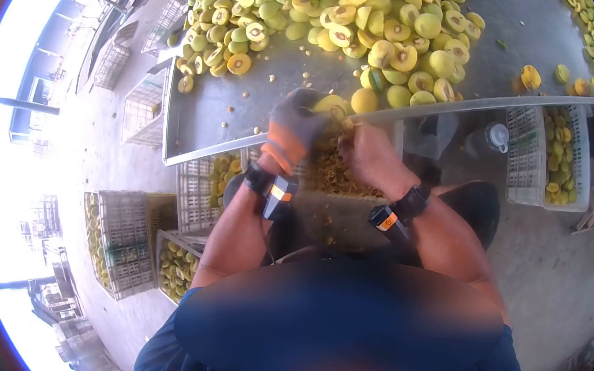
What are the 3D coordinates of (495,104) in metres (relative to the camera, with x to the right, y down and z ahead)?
(0.434, -0.172, 0.325)

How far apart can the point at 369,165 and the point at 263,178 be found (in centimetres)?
16.1

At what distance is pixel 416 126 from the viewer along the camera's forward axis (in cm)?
75.7

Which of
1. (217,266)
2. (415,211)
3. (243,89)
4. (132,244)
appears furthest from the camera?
(132,244)

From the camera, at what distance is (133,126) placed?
1146 mm

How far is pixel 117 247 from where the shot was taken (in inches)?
27.89

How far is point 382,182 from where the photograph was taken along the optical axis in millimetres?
320

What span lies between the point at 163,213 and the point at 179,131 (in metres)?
0.571

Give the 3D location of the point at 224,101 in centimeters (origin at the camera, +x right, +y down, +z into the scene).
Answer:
(-21.0, -23.7, 59.1)

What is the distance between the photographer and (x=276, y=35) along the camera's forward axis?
21.37 inches

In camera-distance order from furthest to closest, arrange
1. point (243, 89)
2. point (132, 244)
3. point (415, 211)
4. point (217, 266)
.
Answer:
point (132, 244)
point (243, 89)
point (217, 266)
point (415, 211)

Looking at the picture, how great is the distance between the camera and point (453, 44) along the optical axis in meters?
0.329

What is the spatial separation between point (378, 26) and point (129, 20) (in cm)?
413.6

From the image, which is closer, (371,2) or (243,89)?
(371,2)

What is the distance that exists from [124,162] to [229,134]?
145.7 centimetres

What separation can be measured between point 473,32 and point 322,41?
1.333ft

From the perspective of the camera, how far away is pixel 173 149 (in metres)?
0.656

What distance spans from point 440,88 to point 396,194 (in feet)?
0.902

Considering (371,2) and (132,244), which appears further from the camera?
(132,244)

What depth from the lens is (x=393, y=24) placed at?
36.8 centimetres

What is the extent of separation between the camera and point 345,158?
363 mm

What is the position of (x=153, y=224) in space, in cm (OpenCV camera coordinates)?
(-68.9, 19.5, 91.1)
